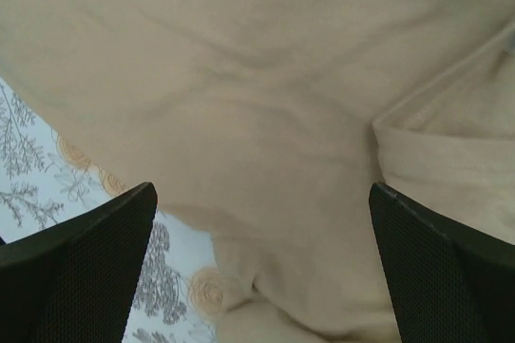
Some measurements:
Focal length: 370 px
1. How far away along the pointing direction is the tan cloth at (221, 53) from the gripper fingertips?
About 11.4 centimeters.
2. Whether the tan cloth is to the gripper's right. Return a boolean.
False
